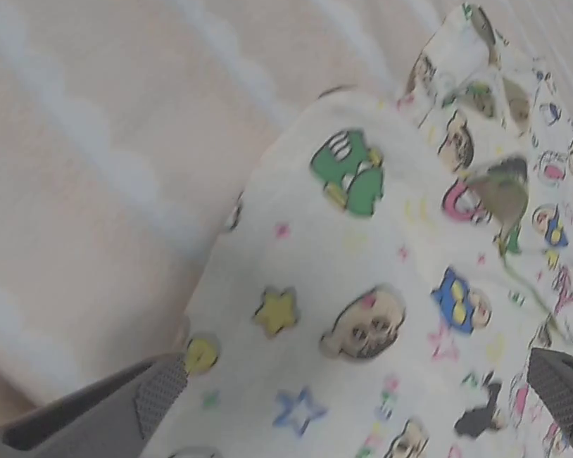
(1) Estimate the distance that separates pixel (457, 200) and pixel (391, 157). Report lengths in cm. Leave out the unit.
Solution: 4.9
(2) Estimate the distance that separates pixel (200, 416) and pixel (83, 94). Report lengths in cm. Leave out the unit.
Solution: 14.1
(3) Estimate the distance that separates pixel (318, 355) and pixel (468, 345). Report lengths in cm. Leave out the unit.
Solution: 11.5
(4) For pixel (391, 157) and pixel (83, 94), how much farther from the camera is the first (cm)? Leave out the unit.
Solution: 5.9
